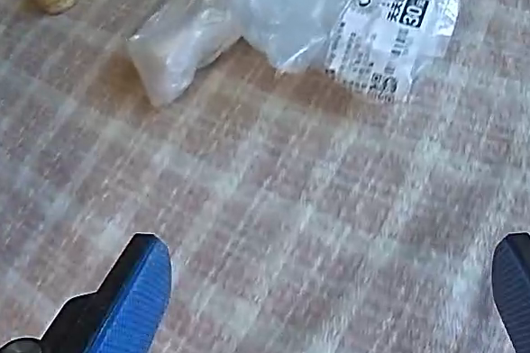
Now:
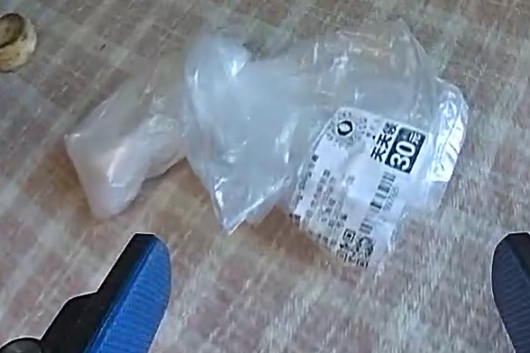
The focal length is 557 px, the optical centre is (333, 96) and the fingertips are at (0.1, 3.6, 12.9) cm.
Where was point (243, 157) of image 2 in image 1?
[288, 19]
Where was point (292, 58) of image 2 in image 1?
out of view
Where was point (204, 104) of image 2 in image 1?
out of view
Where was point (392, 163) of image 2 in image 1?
[405, 21]
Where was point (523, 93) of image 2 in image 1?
out of view
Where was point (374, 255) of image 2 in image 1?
[398, 90]
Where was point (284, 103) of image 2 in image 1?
out of view
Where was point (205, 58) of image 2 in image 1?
out of view
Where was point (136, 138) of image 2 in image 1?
[191, 29]
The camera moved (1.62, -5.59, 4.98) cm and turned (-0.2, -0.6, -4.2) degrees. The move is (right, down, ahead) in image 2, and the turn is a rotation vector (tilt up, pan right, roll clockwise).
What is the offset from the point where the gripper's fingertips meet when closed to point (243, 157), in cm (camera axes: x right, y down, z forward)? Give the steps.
Same point in image 1: (288, 19)
Lens distortion: small
Without the rotation = (288, 19) rotated by (0.2, 0.6, 4.2) degrees = (300, 14)
Shift in y = 14 − 157 = -143 px
Pixels from centre = 14 − 96 = -82 px
Depth = (focal length × move down − pixels from centre × move ahead) ÷ shift = (557 × (-5.59) − (-82) × 4.98) ÷ (-143) = (-3113.63 − (-408.36)) ÷ (-143) = -2705.27 ÷ (-143) = 18.9 cm
Right of the camera = (x − centre x) × depth ÷ focal length = (243 − 333) × 18.9 ÷ 557 = -3.1 cm
Down from the camera = (y − centre y) × depth ÷ focal length = (157 − 96) × 18.9 ÷ 557 = 2.1 cm
Offset = (right, down, depth) − fingertips = (-3.1, 2.1, 18.9) − (0.1, 3.6, 12.9) = (-3.2, -1.5, 6.0) cm
Between the fingers? no
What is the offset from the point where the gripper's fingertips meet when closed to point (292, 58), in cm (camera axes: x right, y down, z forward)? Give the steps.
Same point in image 1: out of view, so can't triangulate
Depth by eye ≈ 21.7 cm
Right of the camera = (x − centre x) × depth ÷ focal length = (292 − 333) × 21.7 ÷ 557 = -1.6 cm
Down from the camera = (y − centre y) × depth ÷ focal length = (58 − 96) × 21.7 ÷ 557 = -1.5 cm
Offset = (right, down, depth) − fingertips = (-1.6, -1.5, 21.7) − (0.1, 3.6, 12.9) = (-1.7, -5.1, 8.8) cm
Between the fingers? no
